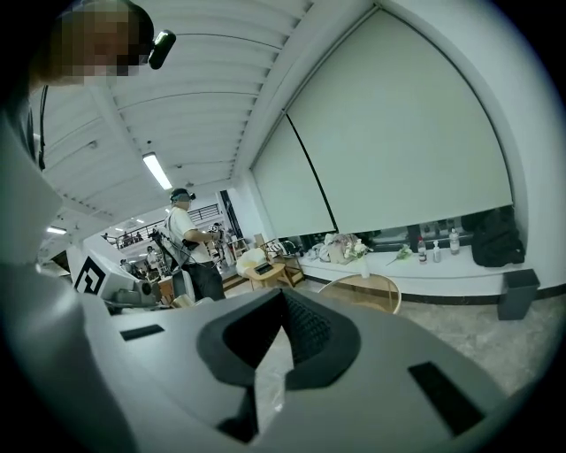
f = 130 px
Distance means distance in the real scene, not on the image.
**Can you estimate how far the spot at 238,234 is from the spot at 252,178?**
261.9 centimeters

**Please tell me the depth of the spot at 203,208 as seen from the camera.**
557.7 centimeters

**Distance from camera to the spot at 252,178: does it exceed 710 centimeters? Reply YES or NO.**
NO

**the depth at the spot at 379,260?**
117.8 centimeters

